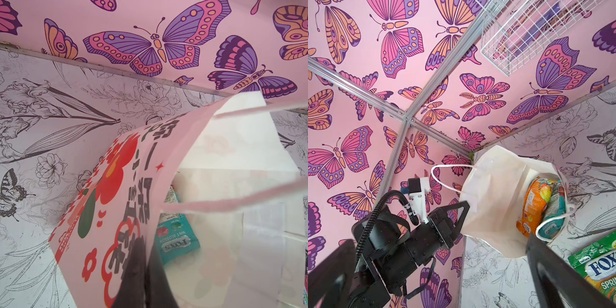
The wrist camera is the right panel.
The separation between the fingertips and the orange packet at pixel (533, 203) measures 17 inches.
